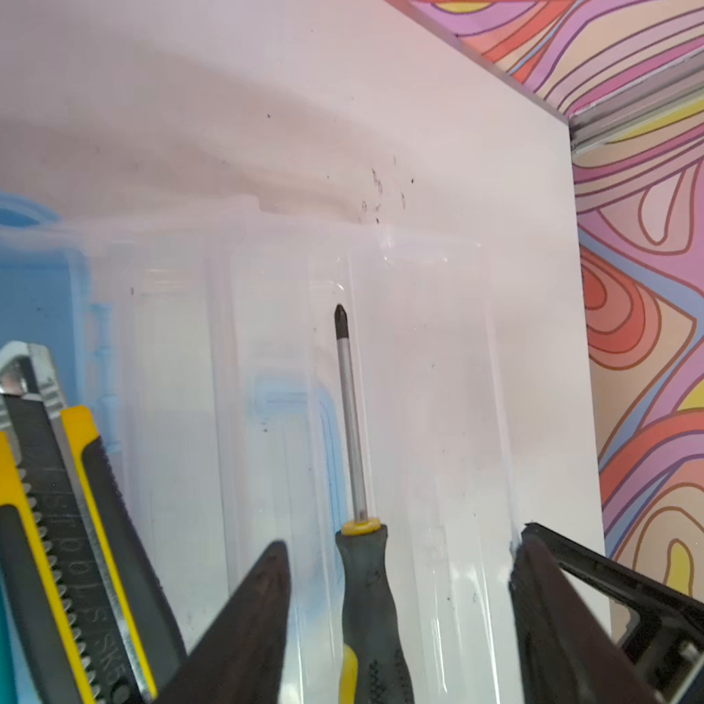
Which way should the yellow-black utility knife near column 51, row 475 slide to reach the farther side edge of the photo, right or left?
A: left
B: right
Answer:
B: right
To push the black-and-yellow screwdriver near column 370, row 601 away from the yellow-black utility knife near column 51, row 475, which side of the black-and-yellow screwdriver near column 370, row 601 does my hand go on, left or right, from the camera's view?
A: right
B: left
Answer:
B: left
